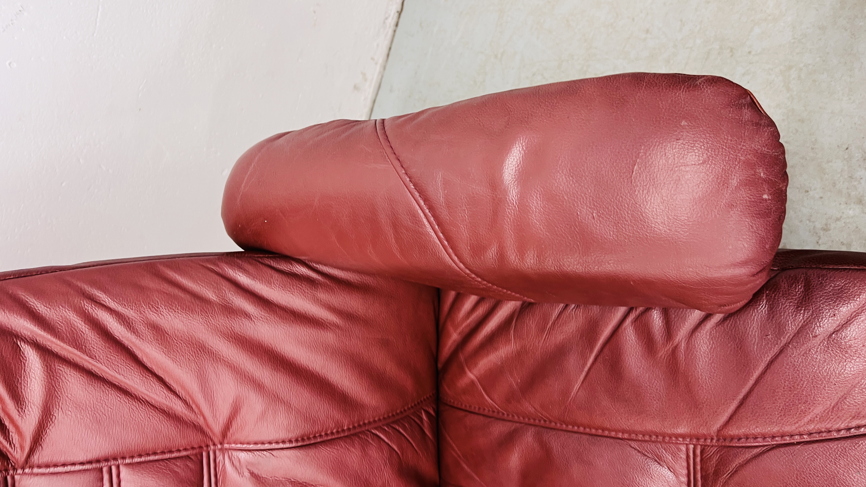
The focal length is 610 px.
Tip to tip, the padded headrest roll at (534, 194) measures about 52.0 cm.
